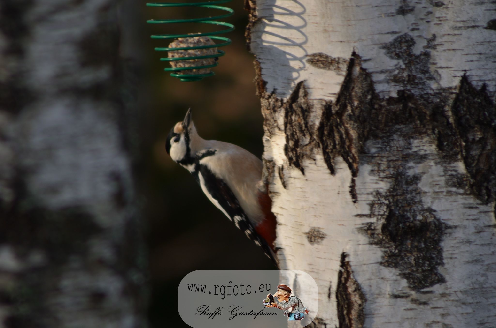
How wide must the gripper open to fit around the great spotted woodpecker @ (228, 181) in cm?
6.7 cm
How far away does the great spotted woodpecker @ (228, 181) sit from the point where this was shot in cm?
78.1 cm
